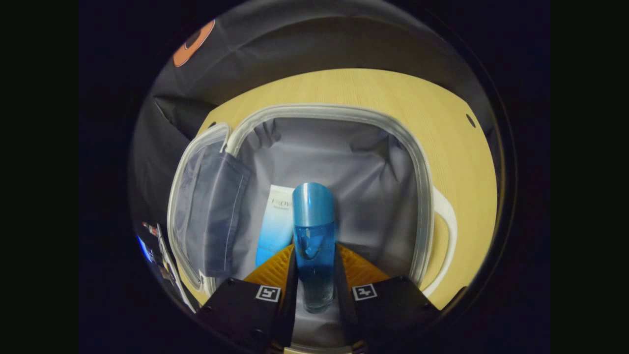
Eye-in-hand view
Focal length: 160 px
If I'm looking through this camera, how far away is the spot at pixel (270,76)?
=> 35.6 cm
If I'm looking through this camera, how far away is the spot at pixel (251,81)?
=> 35.2 cm
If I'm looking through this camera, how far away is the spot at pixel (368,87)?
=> 26.6 cm
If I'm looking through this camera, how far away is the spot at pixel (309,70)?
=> 36.0 cm
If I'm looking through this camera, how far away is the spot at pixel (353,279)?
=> 8.8 cm
